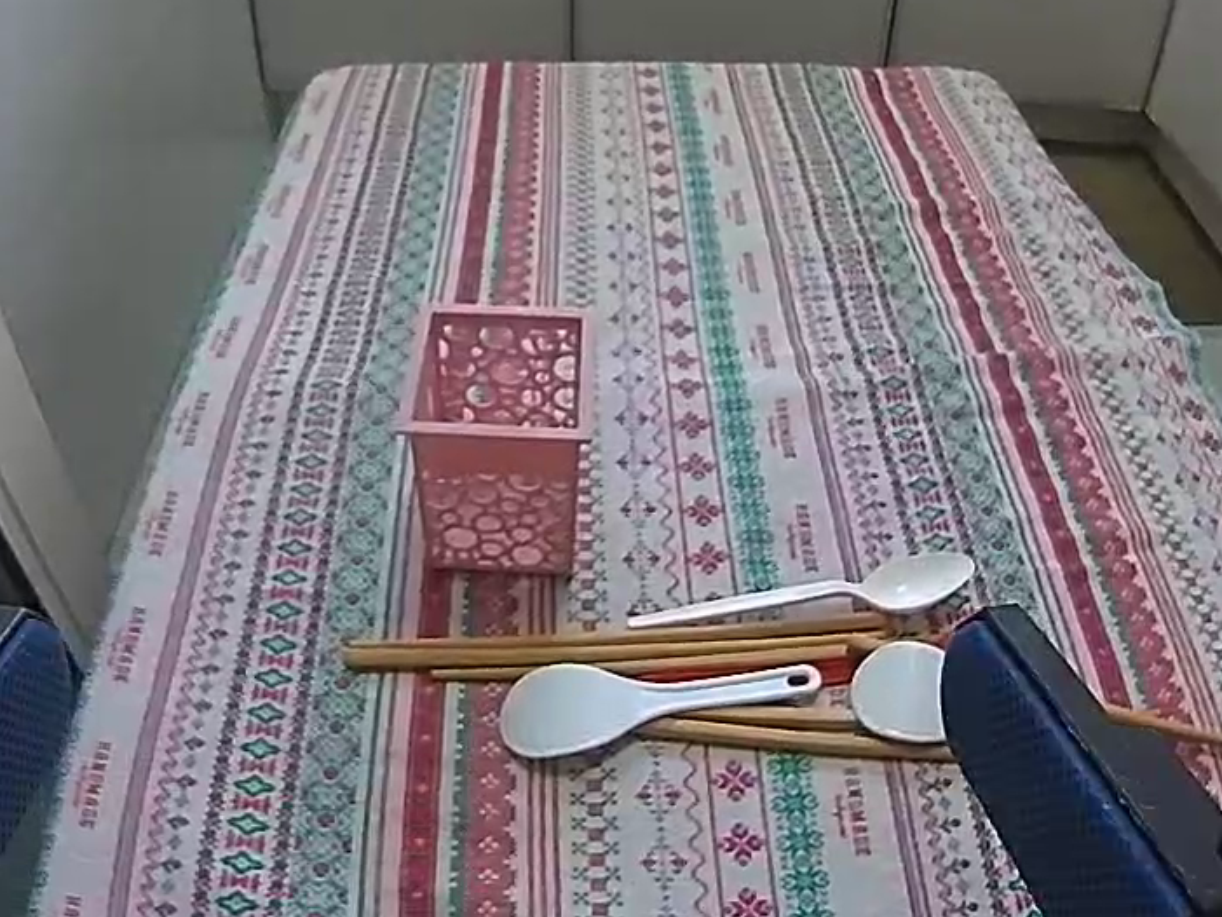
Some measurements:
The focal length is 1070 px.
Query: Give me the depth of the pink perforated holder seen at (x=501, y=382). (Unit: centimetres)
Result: Around 49.3 cm.
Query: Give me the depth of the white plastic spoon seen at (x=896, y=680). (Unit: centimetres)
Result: Around 42.3 cm.
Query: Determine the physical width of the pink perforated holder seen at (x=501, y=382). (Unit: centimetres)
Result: Best guess: 7.0 cm.
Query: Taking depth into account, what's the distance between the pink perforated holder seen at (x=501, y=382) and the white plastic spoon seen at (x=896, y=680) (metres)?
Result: roughly 0.224 m
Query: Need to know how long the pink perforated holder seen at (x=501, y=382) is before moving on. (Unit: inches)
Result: Best guess, 4.7 in.
